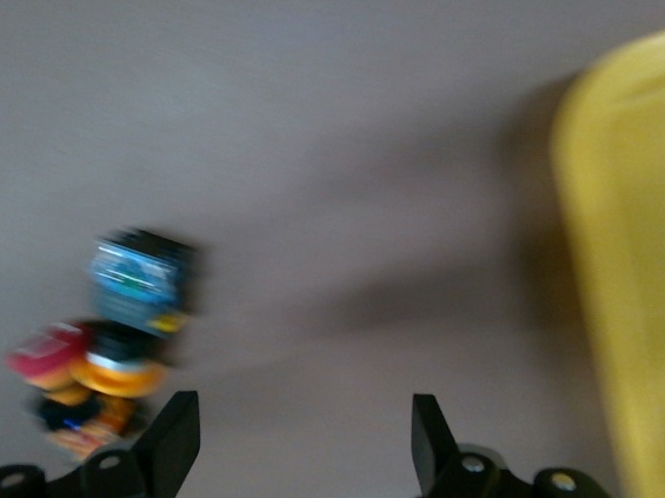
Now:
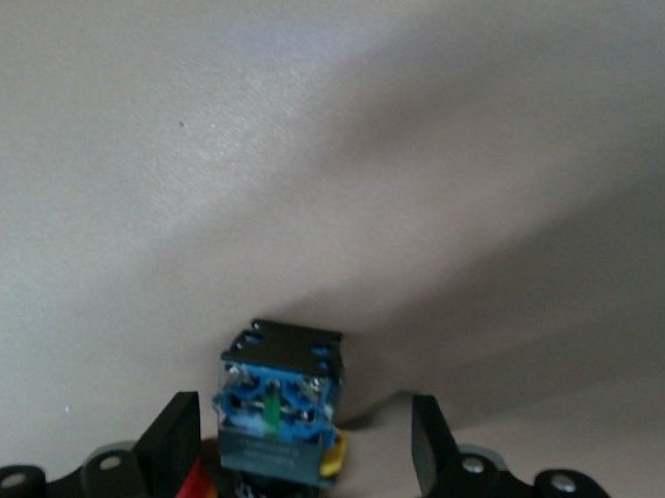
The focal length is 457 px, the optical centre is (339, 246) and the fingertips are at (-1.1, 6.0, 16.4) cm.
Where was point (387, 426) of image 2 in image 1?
[215, 316]
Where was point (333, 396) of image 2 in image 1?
[177, 280]
